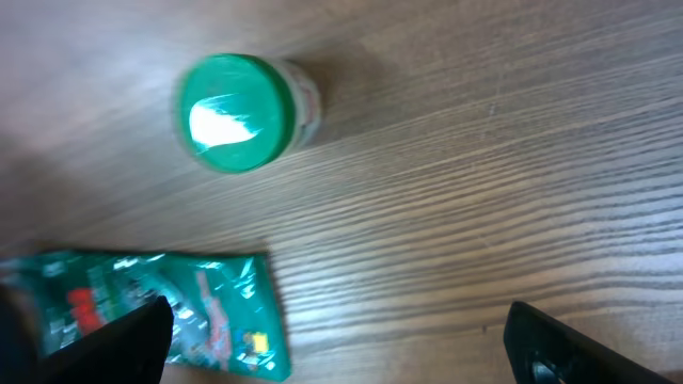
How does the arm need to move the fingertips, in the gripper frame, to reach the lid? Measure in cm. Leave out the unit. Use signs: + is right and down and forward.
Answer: -5.6, -3.0, 11.9
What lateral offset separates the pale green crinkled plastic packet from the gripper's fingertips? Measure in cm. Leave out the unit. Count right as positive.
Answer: -26.2
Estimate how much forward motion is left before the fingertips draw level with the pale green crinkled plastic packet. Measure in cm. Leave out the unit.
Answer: 21.1
